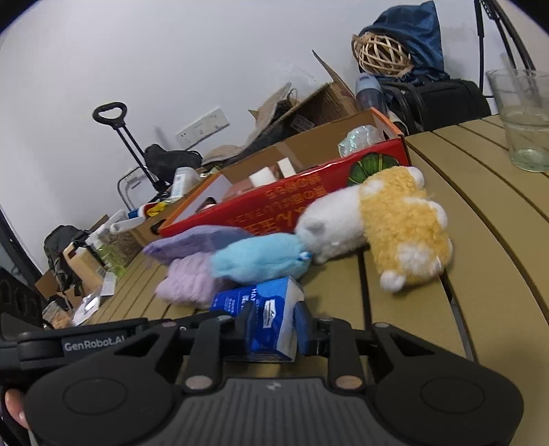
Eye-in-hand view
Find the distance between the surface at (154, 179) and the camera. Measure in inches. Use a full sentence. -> In this image, the depth of the surface at (154, 179) is roughly 35.4 inches.
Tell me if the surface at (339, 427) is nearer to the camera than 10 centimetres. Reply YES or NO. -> YES
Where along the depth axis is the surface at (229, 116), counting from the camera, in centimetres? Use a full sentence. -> The surface at (229, 116) sits 95.0 centimetres from the camera.
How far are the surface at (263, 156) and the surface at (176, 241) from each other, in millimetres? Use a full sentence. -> The real-world distance between the surface at (263, 156) and the surface at (176, 241) is approximately 275 millimetres.
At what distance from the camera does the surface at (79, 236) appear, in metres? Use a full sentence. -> From where the picture was taken, the surface at (79, 236) is about 1.251 metres away.
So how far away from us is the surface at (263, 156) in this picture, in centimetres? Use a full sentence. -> From the lens, the surface at (263, 156) is about 46.5 centimetres away.
